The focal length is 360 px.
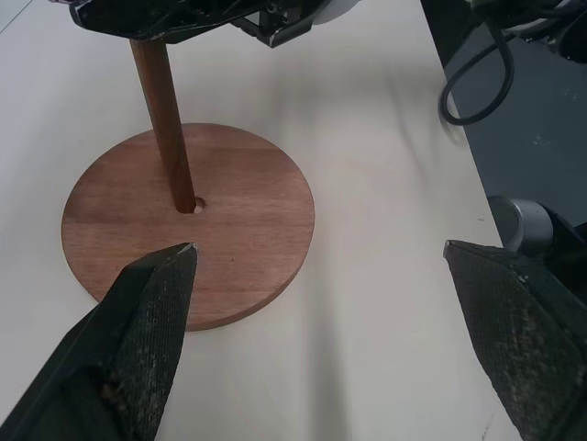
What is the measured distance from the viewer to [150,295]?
71mm

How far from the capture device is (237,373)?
0.179 metres

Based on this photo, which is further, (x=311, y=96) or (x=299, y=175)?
(x=311, y=96)

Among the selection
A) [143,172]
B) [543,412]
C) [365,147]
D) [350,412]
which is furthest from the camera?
[365,147]

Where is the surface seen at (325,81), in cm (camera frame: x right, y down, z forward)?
(2.8, -12.5, 32.0)

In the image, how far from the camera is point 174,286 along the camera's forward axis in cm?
8.5

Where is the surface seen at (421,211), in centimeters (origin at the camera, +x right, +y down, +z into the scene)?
(8.7, -0.7, 24.7)

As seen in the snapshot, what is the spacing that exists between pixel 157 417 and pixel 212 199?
0.157 meters

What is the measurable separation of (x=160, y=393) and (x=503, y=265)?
0.248ft

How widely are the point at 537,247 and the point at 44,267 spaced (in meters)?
0.426

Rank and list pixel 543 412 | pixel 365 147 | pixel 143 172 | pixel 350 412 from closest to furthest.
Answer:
pixel 543 412
pixel 350 412
pixel 143 172
pixel 365 147

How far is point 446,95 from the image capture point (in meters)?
0.317

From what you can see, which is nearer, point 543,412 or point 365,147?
point 543,412

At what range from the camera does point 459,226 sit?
0.244 meters

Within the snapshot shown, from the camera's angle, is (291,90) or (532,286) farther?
(291,90)

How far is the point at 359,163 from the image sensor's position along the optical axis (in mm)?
268

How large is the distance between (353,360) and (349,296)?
35 mm

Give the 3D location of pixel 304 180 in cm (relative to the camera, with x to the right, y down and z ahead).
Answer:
(0.7, -2.7, 23.7)

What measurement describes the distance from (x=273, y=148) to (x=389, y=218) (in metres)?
0.091

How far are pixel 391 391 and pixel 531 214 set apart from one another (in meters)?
0.302

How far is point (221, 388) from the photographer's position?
0.174m

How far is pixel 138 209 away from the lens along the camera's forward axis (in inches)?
8.21

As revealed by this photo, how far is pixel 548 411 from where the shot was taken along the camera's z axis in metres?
0.063
